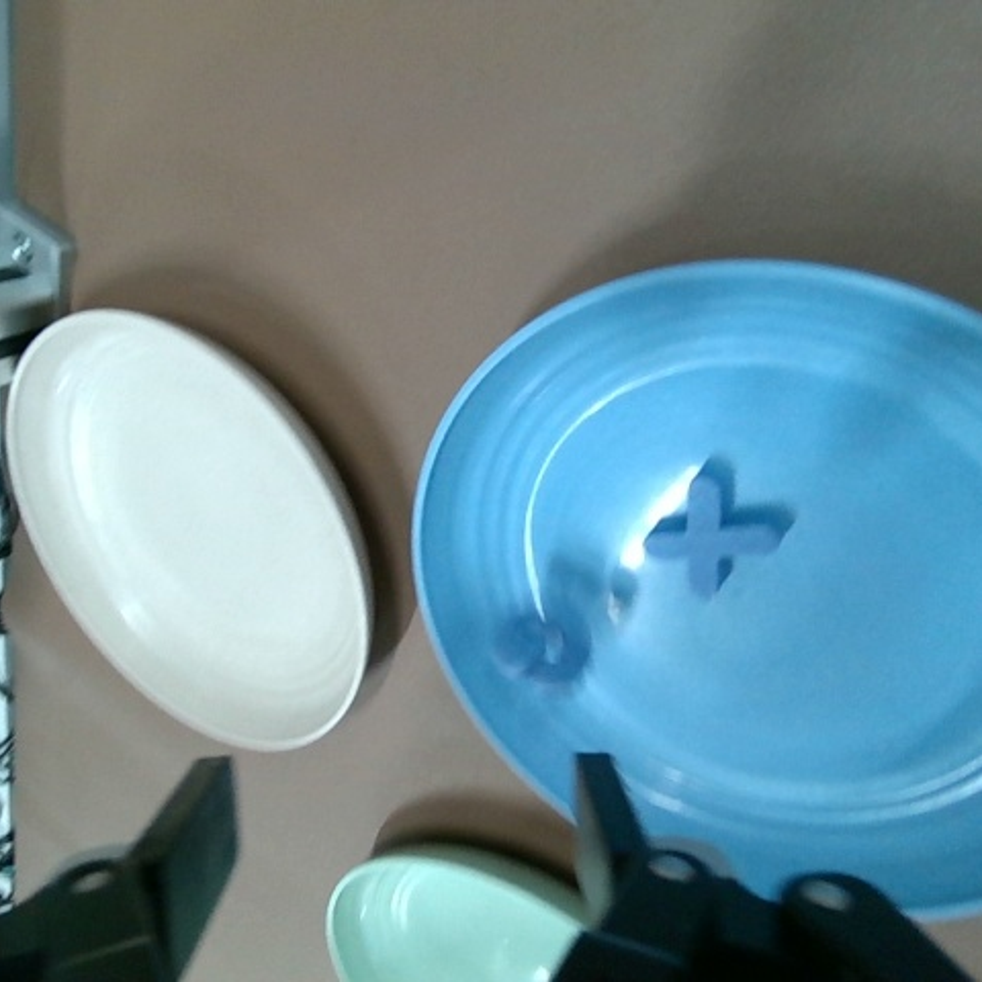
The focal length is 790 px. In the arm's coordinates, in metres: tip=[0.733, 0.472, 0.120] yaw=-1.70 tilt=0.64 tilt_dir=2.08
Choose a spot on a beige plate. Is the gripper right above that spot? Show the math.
Beige plate: pixel (189, 532)
Going straight down, the gripper lands at: (596, 548)
Offset right in the picture ~ -0.185 m
Offset up in the picture ~ -0.046 m (measured in the arm's xy plane; from this camera angle, the point appears above the landing spot)
Picture right, in the arm's axes = (cos(yaw), sin(yaw)) = (cos(-1.70), sin(-1.70)) = (-0.129, -0.992)
Picture up, in the arm's axes = (-sin(yaw), cos(yaw)) = (0.992, -0.129)
Move = offset right * picture right + offset up * picture up = -0.185 * (-0.129, -0.992) + (-0.046) * (0.992, -0.129) = (-0.022, 0.189) m
Goal = tip + move = (0.733, 0.472) + (-0.022, 0.189) = (0.711, 0.661) m
Distance to move = sqrt((-0.022)**2 + 0.189**2) = 0.190 m
Lined up (within 0.02 m)? 0.190 >= 0.02, so no
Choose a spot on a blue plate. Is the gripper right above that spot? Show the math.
Blue plate: pixel (944, 678)
Going straight down, the gripper lands at: (596, 548)
Offset right in the picture ~ 0.098 m
Offset up in the picture ~ -0.011 m
Picture right, in the arm's axes = (cos(yaw), sin(yaw)) = (cos(-1.70), sin(-1.70)) = (-0.129, -0.992)
Picture up, in the arm's axes = (-sin(yaw), cos(yaw)) = (0.992, -0.129)
Move = offset right * picture right + offset up * picture up = 0.098 * (-0.129, -0.992) + (-0.011) * (0.992, -0.129) = (-0.024, -0.096) m
Goal = tip + move = (0.733, 0.472) + (-0.024, -0.096) = (0.709, 0.376) m
Distance to move = sqrt((-0.024)**2 + (-0.096)**2) = 0.099 m
Lined up (within 0.02 m)? 0.099 >= 0.02, so no
